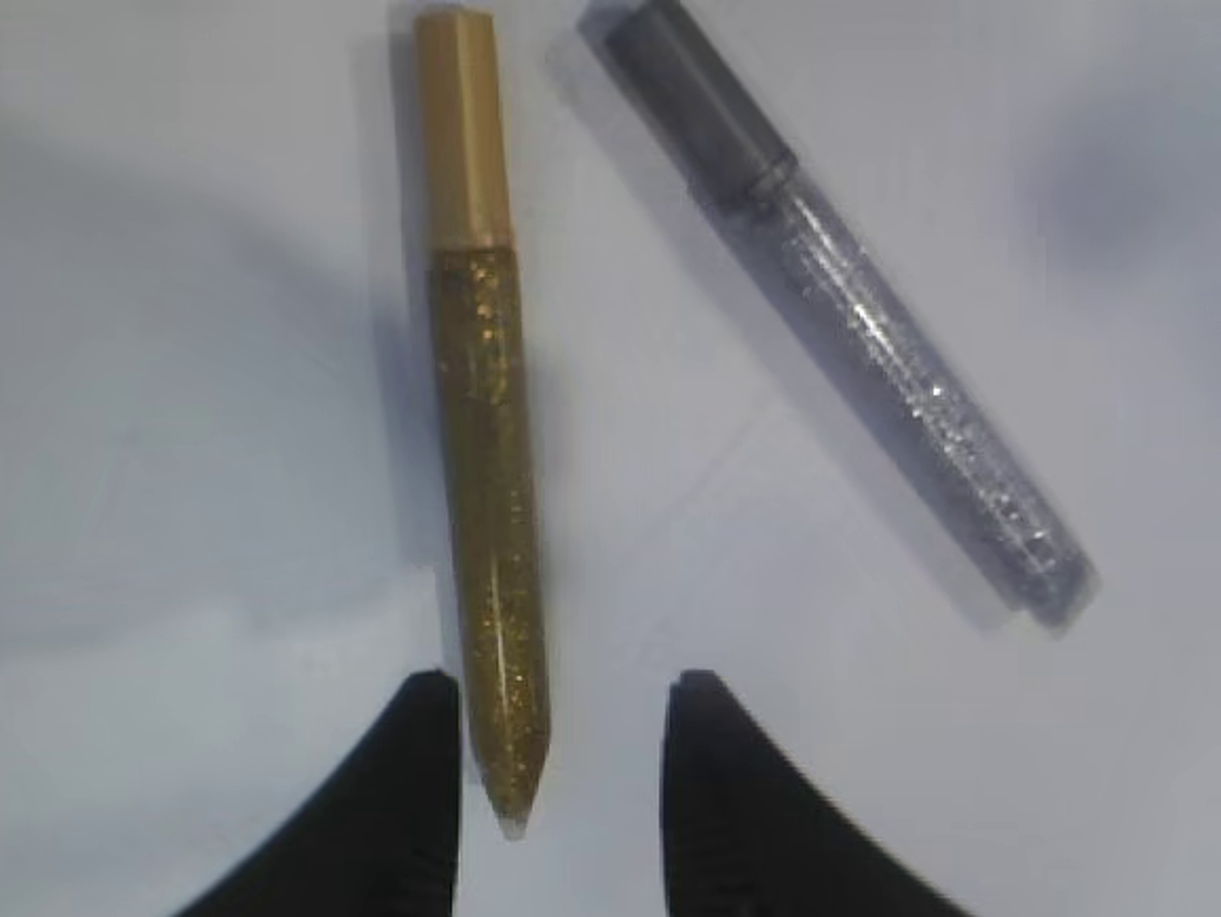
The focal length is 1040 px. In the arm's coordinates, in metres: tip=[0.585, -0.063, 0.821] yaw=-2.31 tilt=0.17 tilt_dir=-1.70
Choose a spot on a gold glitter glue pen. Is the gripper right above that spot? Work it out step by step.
Gold glitter glue pen: pixel (489, 425)
Going straight down, the gripper lands at: (521, 589)
Error right in the image ≈ -0.005 m
Error up in the image ≈ 0.026 m
Image right, in the arm's axes = (cos(yaw), sin(yaw)) = (cos(-2.31), sin(-2.31)) = (-0.674, -0.739)
Image up, in the arm's axes = (-sin(yaw), cos(yaw)) = (0.739, -0.674)
Move = error right × image right + error up × image up = -0.005 × (-0.674, -0.739) + 0.026 × (0.739, -0.674) = (0.023, -0.014) m
New position = tip + move = (0.585, -0.063) + (0.023, -0.014) = (0.608, -0.077) m
Length of the move = √(0.023² + (-0.014)²) = 0.027 m
Lined up (within 0.02 m)? 0.027 ≥ 0.02, so no
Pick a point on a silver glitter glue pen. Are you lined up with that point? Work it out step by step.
Silver glitter glue pen: pixel (862, 339)
Going straight down, the gripper lands at: (521, 589)
Error right in the image ≈ 0.058 m
Error up in the image ≈ 0.038 m
Image right, in the arm's axes = (cos(yaw), sin(yaw)) = (cos(-2.31), sin(-2.31)) = (-0.674, -0.739)
Image up, in the arm's axes = (-sin(yaw), cos(yaw)) = (0.739, -0.674)
Move = error right × image right + error up × image up = 0.058 × (-0.674, -0.739) + 0.038 × (0.739, -0.674) = (-0.011, -0.068) m
New position = tip + move = (0.585, -0.063) + (-0.011, -0.068) = (0.574, -0.131) m
Length of the move = √((-0.011)² + (-0.068)²) = 0.069 m
Lined up (within 0.02 m)? 0.069 ≥ 0.02, so no
